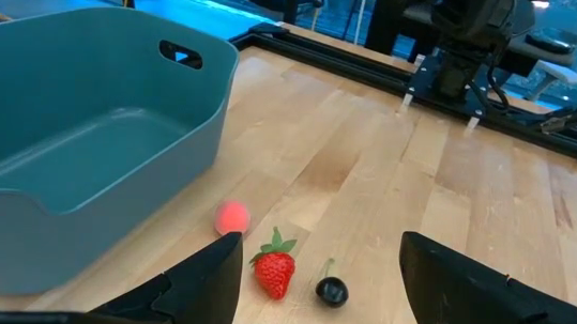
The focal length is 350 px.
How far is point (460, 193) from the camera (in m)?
0.414
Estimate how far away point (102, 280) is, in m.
0.264
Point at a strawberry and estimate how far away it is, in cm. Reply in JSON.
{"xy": [272, 261], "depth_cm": 27.0}
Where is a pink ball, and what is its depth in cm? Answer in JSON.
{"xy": [233, 218], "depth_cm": 30.5}
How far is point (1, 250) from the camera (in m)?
0.199
